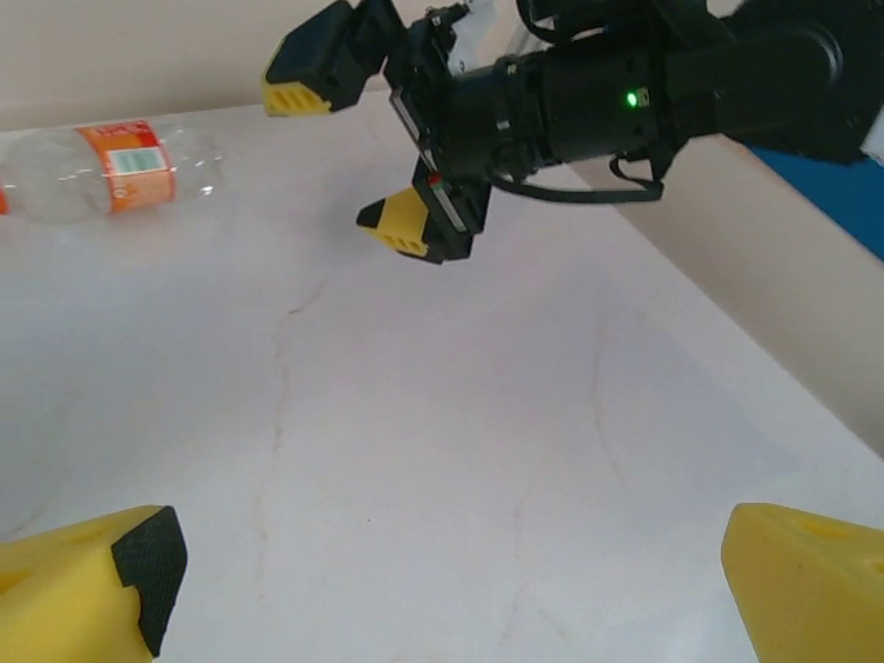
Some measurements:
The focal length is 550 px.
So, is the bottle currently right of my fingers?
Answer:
No
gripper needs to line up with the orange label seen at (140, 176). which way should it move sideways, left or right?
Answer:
Left
